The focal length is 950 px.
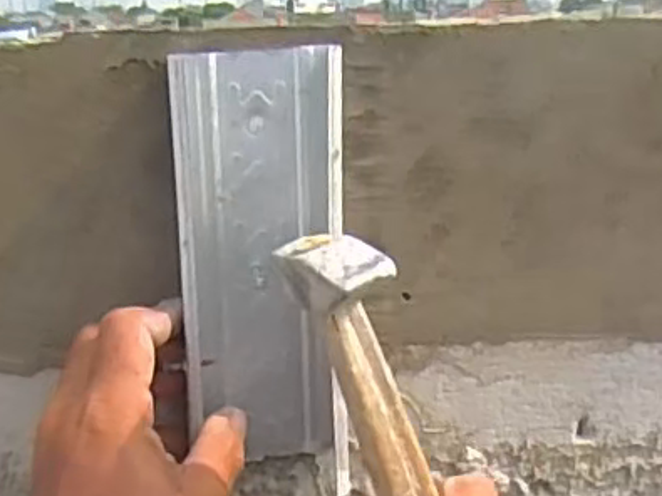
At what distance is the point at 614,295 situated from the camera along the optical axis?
0.474 m

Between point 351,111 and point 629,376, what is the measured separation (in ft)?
0.642

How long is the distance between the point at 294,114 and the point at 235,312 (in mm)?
99

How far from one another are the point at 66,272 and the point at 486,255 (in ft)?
0.667

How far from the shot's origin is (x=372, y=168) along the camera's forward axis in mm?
451

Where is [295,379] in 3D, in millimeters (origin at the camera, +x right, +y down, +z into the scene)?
(-17, 65, 467)

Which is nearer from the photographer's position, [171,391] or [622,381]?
[171,391]

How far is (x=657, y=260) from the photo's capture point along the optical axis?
1.547 ft

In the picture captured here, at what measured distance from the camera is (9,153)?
0.438 metres

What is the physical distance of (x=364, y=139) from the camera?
17.62 inches

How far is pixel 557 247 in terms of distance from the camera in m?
0.468

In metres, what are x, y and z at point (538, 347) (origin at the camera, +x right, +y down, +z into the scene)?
(0.104, 0.050, 0.480)

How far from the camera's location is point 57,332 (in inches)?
17.97

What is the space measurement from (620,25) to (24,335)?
0.316m

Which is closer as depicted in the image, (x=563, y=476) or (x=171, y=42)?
(x=171, y=42)

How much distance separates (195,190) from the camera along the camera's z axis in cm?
44.2

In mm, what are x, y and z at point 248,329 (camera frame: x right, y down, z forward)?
(-40, 40, 461)

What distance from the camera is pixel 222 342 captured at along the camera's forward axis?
46.1 cm

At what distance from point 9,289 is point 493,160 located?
23.9 cm

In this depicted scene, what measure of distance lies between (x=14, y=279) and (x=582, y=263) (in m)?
0.275
